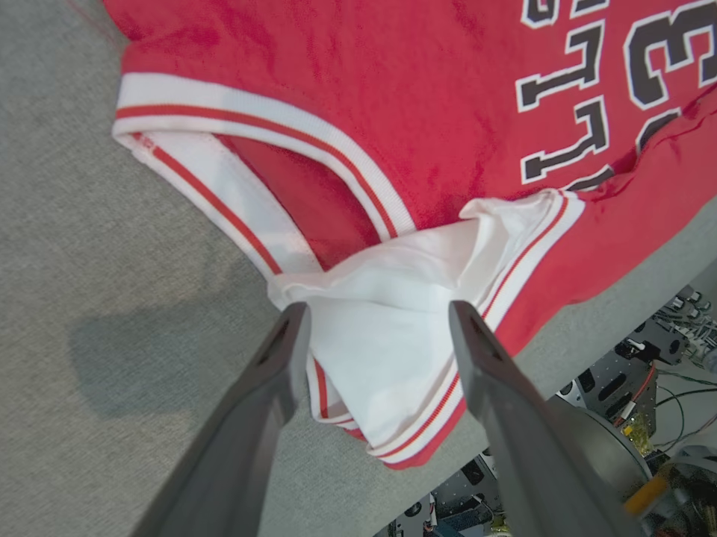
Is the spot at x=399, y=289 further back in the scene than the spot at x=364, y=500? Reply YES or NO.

NO.

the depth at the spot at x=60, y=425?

Maybe 149 millimetres.

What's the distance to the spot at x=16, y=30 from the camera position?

122 millimetres, roughly.

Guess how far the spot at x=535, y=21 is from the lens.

Depth: 157 millimetres.

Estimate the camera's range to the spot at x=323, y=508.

Somewhere near 200 millimetres.

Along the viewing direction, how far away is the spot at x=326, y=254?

That's 158 millimetres.

